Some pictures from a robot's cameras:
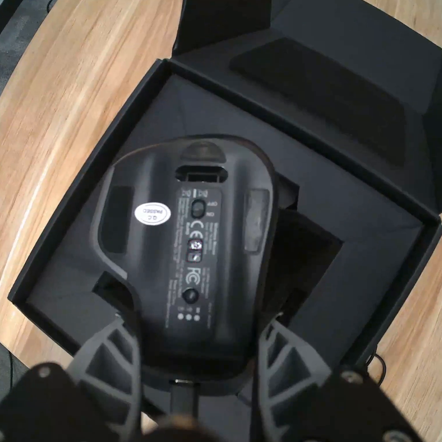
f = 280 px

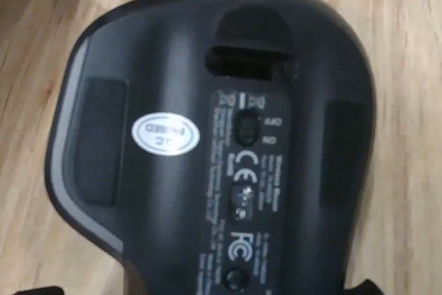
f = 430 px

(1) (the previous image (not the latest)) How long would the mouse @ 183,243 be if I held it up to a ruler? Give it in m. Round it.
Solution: 0.10 m
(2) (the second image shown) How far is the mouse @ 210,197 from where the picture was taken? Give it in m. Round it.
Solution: 0.10 m
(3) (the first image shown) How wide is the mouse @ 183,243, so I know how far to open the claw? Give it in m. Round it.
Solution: 0.07 m
